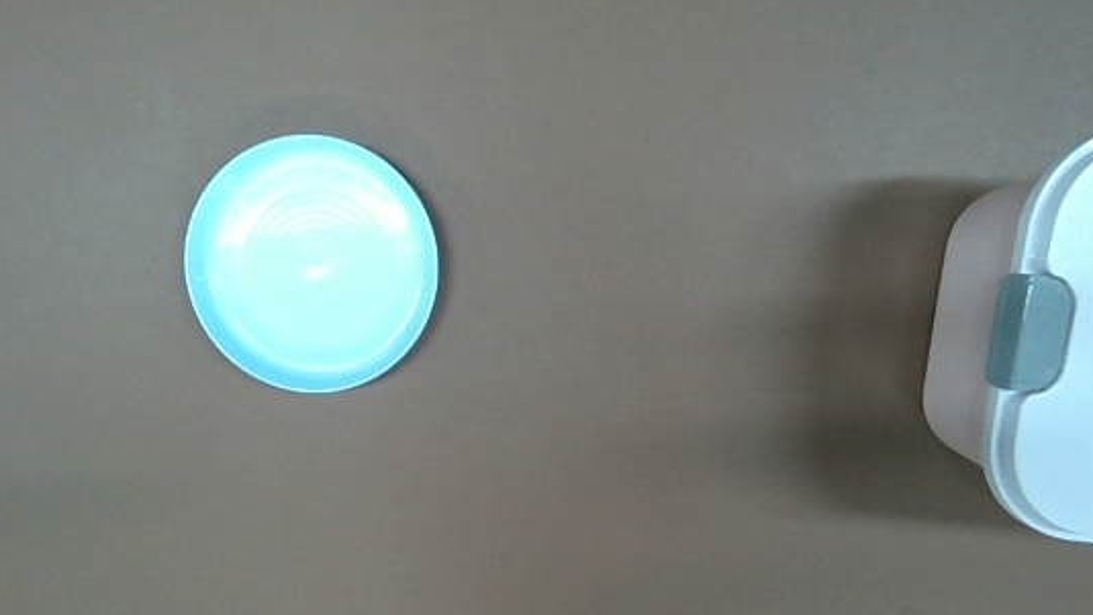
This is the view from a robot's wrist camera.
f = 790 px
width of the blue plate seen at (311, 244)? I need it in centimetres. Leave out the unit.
18.7
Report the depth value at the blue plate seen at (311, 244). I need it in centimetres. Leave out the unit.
58.4
